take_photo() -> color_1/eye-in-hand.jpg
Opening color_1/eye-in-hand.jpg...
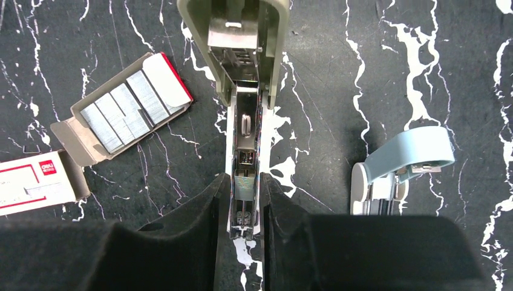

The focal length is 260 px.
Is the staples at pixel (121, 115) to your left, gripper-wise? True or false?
true
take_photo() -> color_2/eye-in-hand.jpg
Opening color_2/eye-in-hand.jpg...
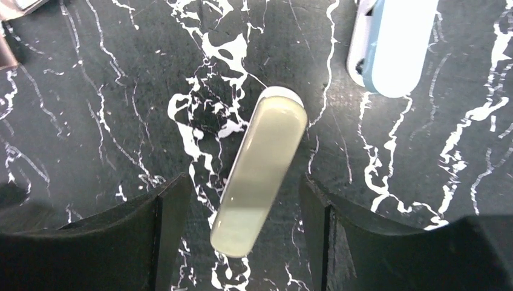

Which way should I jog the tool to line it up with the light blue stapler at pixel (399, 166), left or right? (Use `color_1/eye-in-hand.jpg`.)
right
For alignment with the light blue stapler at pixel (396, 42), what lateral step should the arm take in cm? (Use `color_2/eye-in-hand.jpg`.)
right: 7.1 cm
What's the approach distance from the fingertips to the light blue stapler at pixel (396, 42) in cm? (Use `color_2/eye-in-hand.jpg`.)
2.8 cm
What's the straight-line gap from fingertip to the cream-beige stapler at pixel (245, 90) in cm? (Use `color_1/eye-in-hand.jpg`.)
5.0 cm
